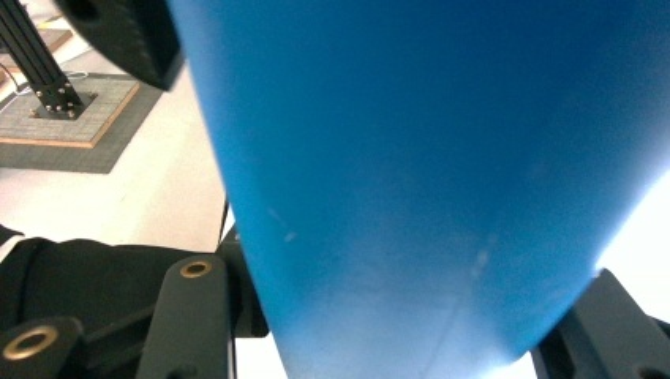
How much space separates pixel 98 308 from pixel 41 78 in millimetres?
1222

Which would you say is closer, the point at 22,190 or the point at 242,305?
the point at 242,305

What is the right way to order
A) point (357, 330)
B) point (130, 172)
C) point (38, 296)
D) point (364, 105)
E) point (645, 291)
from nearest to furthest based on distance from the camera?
point (364, 105) < point (357, 330) < point (645, 291) < point (38, 296) < point (130, 172)

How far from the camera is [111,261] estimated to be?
34.0cm

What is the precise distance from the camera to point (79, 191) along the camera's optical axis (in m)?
1.06

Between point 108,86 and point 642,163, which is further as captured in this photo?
point 108,86

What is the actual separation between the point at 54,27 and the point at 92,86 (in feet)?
1.75

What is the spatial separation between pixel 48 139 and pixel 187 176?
0.52m

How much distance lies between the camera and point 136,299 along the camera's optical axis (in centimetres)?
31.2

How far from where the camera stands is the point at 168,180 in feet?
3.63

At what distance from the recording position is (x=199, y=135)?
127.0cm

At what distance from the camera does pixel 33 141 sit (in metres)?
1.17

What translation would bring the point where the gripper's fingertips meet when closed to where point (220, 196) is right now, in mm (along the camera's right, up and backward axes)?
(-363, -17, -955)

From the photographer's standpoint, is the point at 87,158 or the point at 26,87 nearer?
the point at 87,158

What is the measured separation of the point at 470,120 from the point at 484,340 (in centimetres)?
4.8

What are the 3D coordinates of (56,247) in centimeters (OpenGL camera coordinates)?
(-28.7, -6.0, -35.1)

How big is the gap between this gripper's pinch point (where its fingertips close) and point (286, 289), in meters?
0.06

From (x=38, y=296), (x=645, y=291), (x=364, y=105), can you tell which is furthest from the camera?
(x=38, y=296)

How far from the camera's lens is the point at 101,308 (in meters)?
0.30

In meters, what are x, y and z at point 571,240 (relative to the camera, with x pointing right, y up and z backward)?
(0.032, -0.007, -0.046)

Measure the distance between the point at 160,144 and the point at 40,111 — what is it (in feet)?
1.57

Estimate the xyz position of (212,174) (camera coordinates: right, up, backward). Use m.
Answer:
(-0.403, 0.048, -1.134)

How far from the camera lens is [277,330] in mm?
75

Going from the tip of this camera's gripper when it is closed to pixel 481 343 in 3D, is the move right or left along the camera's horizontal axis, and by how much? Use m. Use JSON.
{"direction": "right", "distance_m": 0.019}

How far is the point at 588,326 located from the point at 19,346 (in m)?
0.10

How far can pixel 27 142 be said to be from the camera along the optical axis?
1184mm

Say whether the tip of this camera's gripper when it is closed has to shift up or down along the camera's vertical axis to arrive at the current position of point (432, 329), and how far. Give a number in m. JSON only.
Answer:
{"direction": "down", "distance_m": 0.019}
